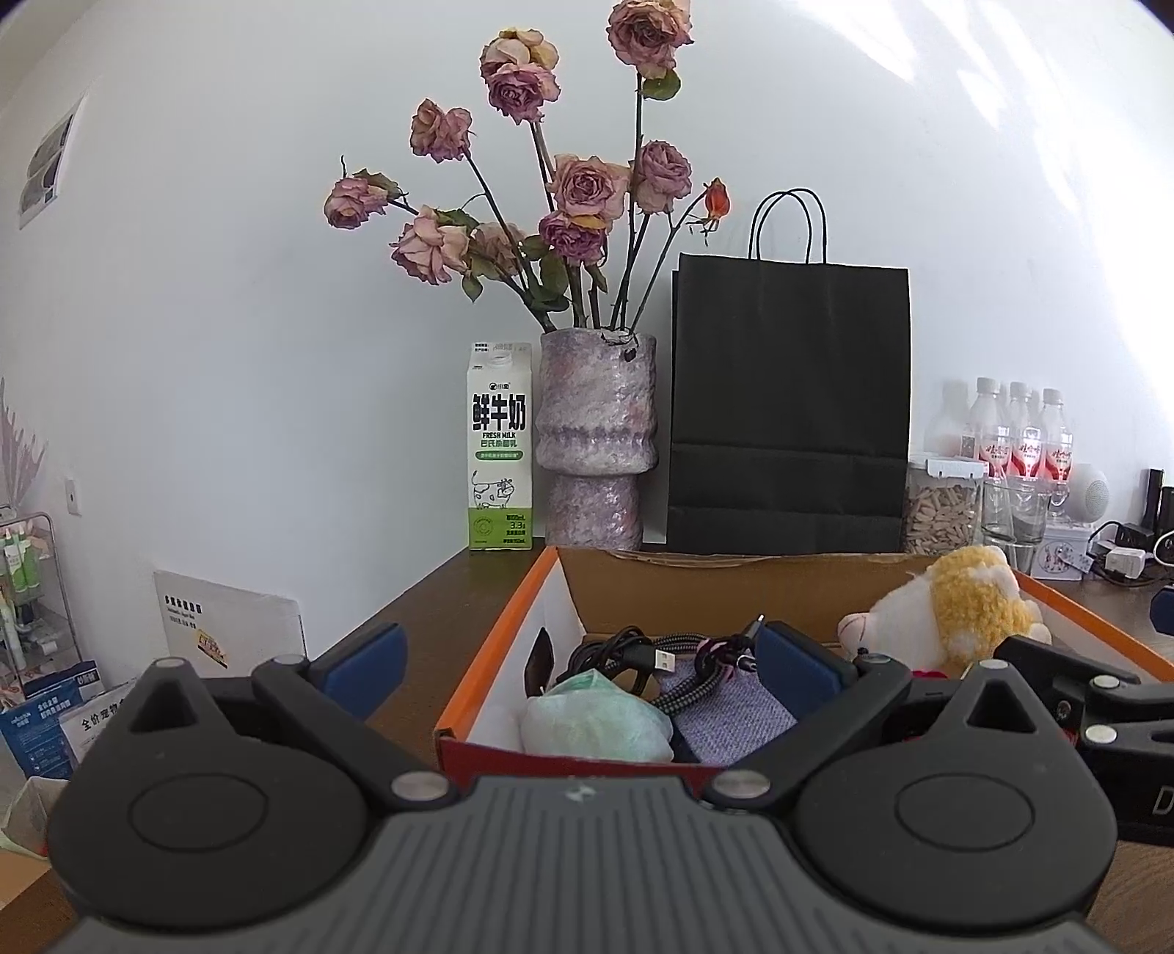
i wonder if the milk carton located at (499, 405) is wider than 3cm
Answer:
yes
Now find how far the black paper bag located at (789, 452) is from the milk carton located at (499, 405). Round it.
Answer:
31cm
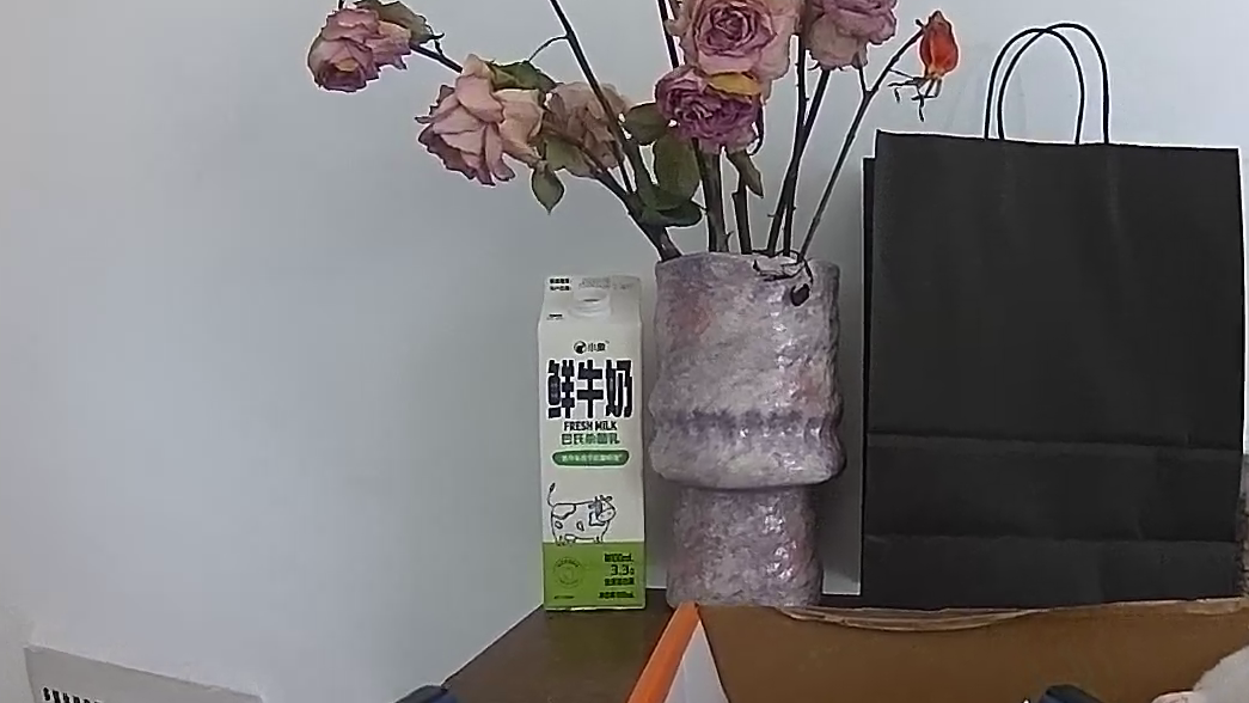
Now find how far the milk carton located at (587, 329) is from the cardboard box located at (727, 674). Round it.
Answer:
30cm
